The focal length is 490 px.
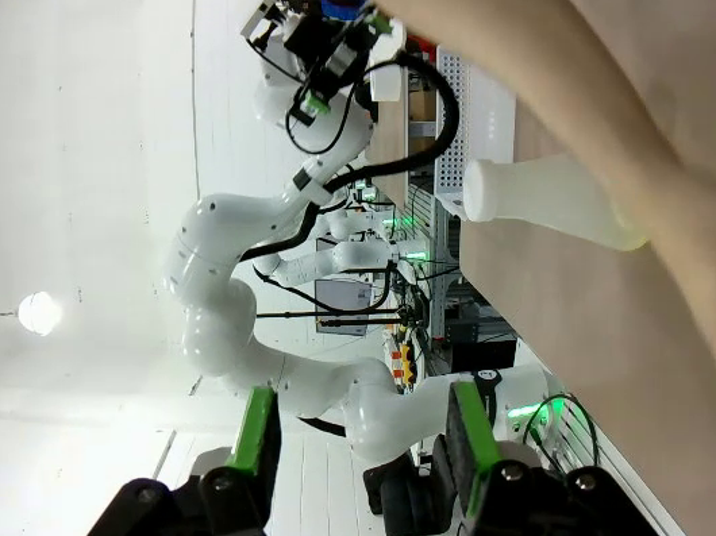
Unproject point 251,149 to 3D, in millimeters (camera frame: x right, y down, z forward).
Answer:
(-892, -1008, 3983)

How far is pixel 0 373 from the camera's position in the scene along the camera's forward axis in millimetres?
3491

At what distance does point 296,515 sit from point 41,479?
176.5 cm

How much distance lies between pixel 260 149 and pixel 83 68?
174.5 centimetres

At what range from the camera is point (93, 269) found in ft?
13.05

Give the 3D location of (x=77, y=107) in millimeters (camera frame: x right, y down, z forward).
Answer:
(-2388, -1391, 3549)

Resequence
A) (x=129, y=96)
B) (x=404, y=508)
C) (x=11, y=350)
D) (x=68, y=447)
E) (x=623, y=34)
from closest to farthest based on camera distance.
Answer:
(x=623, y=34)
(x=404, y=508)
(x=68, y=447)
(x=129, y=96)
(x=11, y=350)

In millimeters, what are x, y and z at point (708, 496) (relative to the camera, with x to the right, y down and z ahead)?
(282, 180, 288)

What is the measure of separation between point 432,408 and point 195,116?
362.1 cm

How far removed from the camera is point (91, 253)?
393.0cm

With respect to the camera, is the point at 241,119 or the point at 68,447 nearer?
the point at 68,447

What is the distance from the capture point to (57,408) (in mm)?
3252

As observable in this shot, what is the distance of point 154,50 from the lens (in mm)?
3550

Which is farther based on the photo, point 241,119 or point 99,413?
point 241,119

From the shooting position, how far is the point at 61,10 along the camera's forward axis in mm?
3257

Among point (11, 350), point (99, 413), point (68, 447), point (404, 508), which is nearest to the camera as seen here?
point (404, 508)

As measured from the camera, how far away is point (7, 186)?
3.58 m

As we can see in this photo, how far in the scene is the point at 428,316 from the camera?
201.2cm

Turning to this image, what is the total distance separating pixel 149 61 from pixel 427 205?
2.93 metres

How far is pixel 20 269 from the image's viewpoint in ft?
12.48

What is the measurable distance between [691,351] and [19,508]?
11.330ft

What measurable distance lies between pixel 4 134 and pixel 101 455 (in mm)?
2912

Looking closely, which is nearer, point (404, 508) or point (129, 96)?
point (404, 508)
